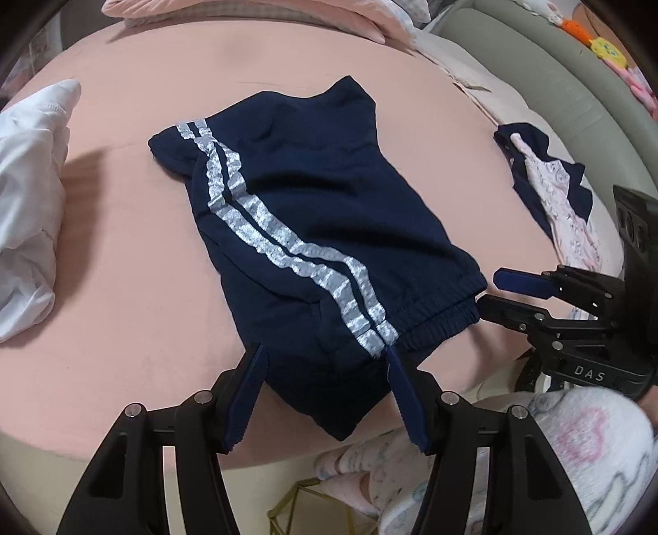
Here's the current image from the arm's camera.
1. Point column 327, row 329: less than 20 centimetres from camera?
Yes.
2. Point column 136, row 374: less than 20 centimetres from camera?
Yes.
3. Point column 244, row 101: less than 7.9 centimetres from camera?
No.
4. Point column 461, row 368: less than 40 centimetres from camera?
Yes.
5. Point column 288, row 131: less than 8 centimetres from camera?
No.
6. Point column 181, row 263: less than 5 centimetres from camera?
No.
